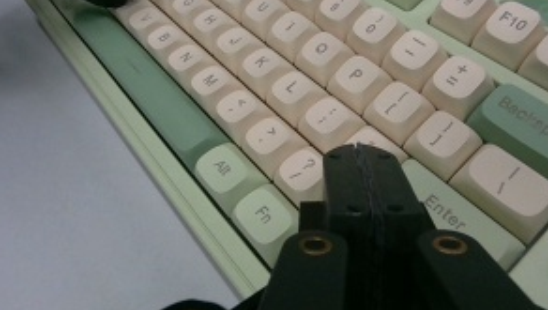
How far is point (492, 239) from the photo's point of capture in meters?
0.10

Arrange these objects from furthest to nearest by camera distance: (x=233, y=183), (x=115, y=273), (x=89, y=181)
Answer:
(x=89, y=181) > (x=115, y=273) > (x=233, y=183)

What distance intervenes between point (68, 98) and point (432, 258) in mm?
214

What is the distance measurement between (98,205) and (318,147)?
102 mm

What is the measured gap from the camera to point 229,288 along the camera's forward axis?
14.7 centimetres

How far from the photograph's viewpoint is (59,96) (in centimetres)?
22.6

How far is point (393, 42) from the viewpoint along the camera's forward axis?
142 mm

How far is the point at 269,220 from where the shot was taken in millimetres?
125

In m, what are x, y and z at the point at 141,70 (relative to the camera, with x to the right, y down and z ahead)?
(-0.054, -0.035, 0.177)

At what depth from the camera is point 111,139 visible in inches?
7.88

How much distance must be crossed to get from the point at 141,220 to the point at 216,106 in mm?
58

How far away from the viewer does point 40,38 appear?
259 millimetres

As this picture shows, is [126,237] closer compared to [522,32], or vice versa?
[522,32]

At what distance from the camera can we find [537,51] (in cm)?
11.9

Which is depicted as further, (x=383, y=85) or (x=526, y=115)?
(x=383, y=85)

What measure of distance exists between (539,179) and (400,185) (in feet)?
0.19

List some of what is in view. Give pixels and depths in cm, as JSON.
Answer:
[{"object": "keyboard", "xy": [522, 119], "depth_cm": 11.2}]

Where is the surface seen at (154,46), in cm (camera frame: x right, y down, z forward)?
(-5.0, -4.7, 18.0)
